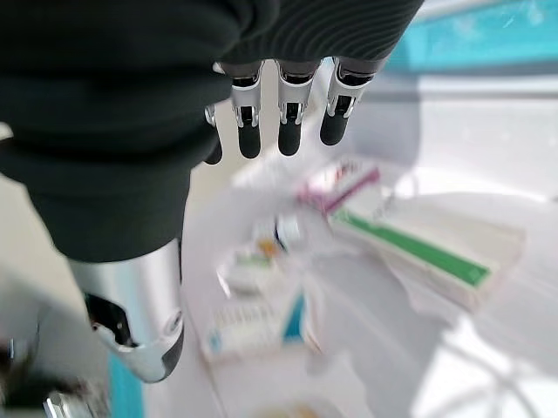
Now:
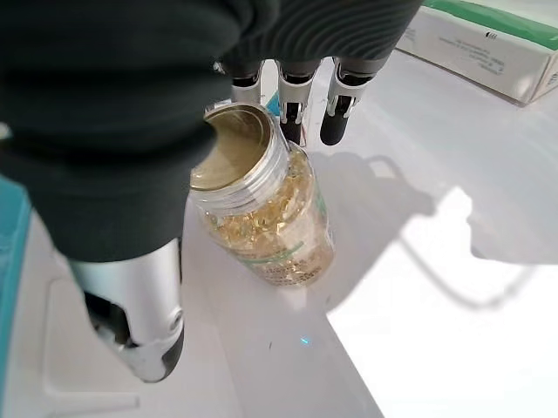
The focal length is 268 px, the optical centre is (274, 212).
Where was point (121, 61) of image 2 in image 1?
on the gripper
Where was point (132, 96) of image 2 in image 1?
on the gripper
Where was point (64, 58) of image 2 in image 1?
on the gripper
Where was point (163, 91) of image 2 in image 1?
on the gripper
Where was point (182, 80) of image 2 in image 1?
on the gripper
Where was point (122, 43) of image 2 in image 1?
on the gripper
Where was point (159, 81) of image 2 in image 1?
on the gripper
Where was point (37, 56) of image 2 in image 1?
on the gripper
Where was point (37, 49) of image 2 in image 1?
on the gripper
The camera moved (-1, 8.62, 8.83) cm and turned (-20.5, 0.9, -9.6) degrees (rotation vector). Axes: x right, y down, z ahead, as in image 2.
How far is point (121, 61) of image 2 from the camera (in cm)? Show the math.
Same point in image 1: it moves with the camera, so can't triangulate
Estimated depth ~ 4.3 cm
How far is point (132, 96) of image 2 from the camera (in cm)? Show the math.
Same point in image 1: it moves with the camera, so can't triangulate
Estimated depth ~ 4.6 cm
